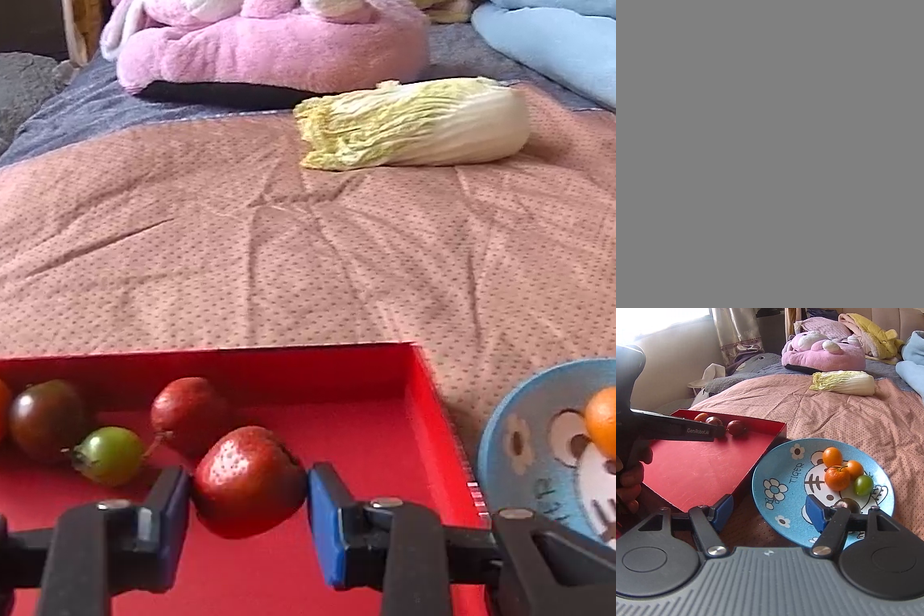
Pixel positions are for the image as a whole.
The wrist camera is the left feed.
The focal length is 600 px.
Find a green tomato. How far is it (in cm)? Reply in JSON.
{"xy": [110, 456], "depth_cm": 24.0}
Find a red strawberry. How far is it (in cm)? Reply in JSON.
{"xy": [247, 478], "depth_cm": 13.8}
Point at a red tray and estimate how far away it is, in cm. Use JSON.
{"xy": [113, 365], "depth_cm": 27.9}
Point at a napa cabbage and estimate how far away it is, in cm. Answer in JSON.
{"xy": [411, 122], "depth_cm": 46.8}
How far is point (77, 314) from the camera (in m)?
0.354
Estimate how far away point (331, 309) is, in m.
0.348
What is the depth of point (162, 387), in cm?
28.5
